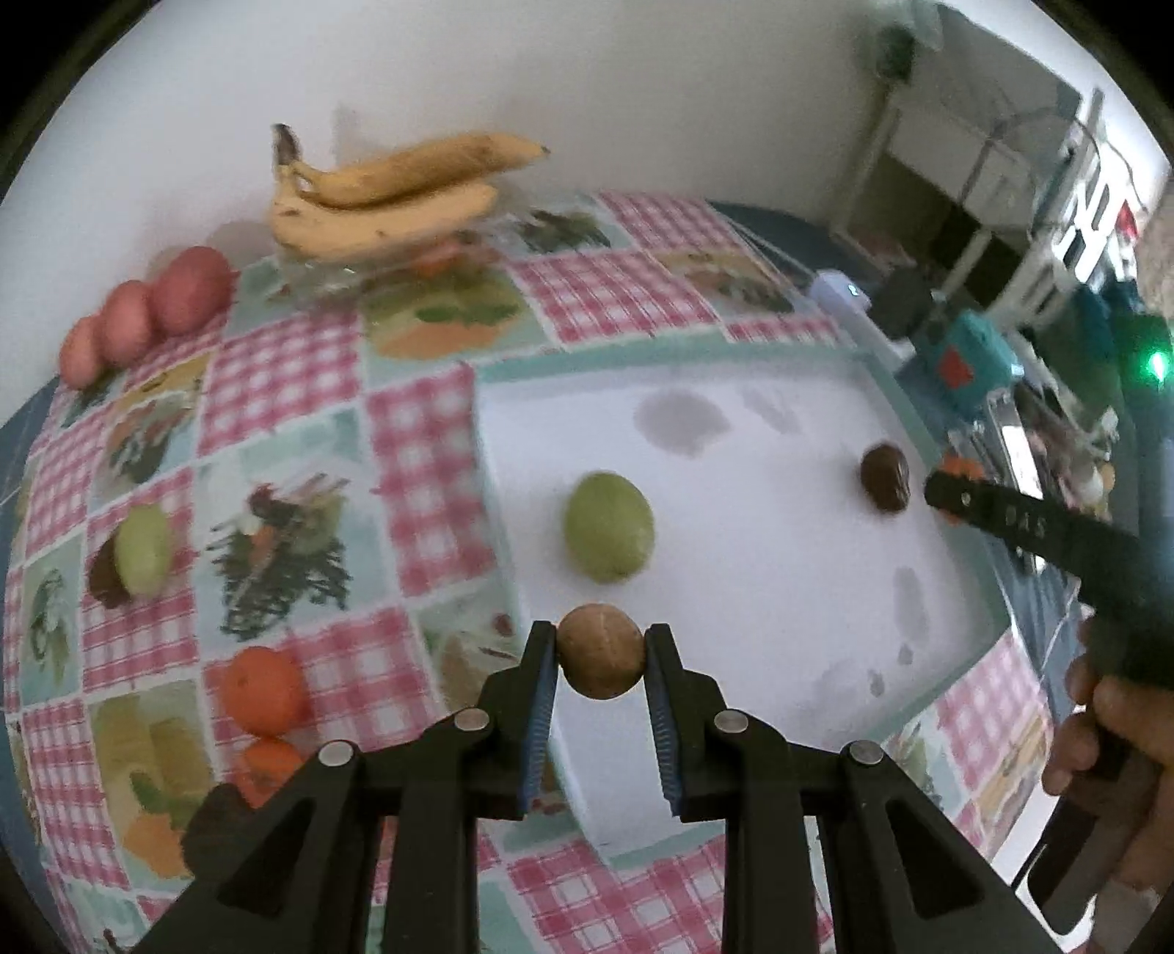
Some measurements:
Which direction, right or left, would a camera pan that heads toward the tray at <829, 614>?
right

Were the photo printed and hung upside down on a wall, which of the orange at <263, 687> or the green fruit at <609, 531> would be seen nearer the ceiling?
the orange

Would tapping the orange at <263, 687> from the left move it closer to the middle of the image?
yes

Relative to the tray at <829, 614>, is steering to the left a move away from or toward it?
away from

After the wrist spins the camera half a turn around its viewing axis, where would the orange at <263, 687> be relative to the small brown fruit at <601, 643>: left or right?
right

If the camera were focused on the small brown fruit at <601, 643>, would switching to the green fruit at <609, 531> mean focusing farther away?
yes

